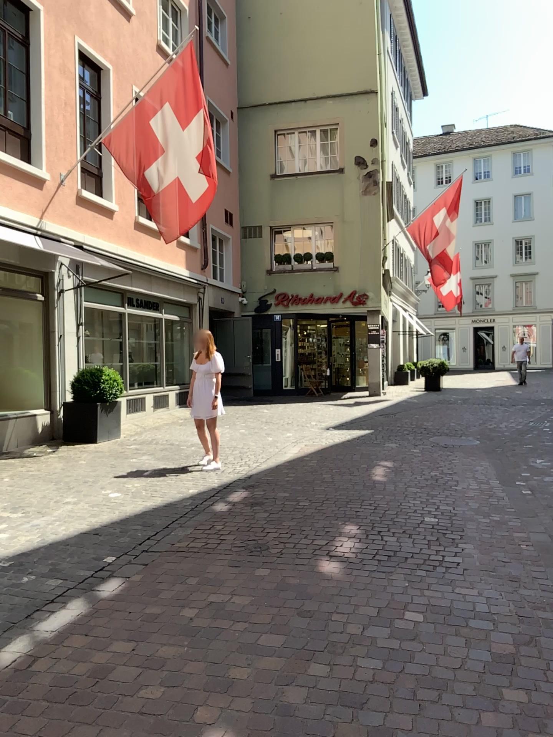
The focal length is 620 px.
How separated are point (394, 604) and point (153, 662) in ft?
4.31

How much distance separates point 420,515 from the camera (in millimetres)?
4906

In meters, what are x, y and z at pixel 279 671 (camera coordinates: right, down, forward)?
(0.01, 1.31, 2.66)

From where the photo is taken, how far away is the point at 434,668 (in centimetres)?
268

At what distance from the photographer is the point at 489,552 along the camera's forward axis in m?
4.15

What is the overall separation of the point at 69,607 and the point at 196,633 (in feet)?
2.73

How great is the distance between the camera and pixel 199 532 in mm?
4680

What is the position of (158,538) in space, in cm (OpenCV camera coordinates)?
(-89, 129, 462)

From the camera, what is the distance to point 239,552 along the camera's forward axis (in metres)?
4.18

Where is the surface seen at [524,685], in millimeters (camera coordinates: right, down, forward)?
(1021, 1321, 2557)

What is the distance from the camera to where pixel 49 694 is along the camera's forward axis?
2510 millimetres

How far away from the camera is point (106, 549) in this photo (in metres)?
4.41

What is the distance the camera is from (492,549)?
4207 mm

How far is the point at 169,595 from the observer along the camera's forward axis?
11.5 feet
